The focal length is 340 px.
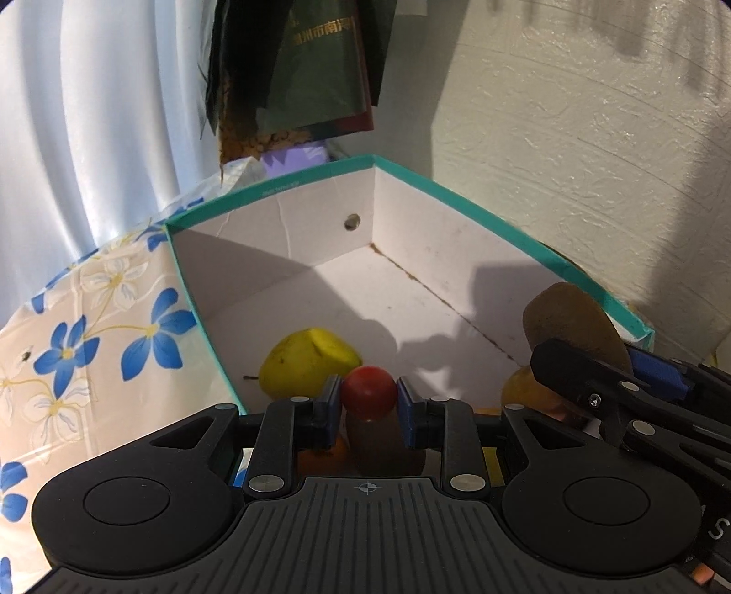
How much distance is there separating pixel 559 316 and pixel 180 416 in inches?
10.27

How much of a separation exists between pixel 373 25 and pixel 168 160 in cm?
34.7

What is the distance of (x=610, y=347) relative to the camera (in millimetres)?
116

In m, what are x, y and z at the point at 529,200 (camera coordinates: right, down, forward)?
(0.215, -0.133, 0.402)

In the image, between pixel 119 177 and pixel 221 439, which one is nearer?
pixel 221 439

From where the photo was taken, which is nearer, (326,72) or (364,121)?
(326,72)

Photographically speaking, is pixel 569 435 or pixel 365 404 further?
pixel 365 404

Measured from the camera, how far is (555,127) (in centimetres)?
32.3

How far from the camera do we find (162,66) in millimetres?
313

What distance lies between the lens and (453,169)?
44.8 cm

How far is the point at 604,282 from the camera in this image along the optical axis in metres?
0.384

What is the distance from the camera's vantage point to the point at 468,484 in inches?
2.36

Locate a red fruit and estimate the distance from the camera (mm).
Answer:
[369, 399], 133 mm

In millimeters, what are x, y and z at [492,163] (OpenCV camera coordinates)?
(167, -183, 407)

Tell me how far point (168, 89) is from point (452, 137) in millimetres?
402

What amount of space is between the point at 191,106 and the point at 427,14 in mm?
349

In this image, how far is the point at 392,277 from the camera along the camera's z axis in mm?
352

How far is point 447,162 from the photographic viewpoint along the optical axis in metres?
0.448

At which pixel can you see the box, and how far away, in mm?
[462,199], 256 mm
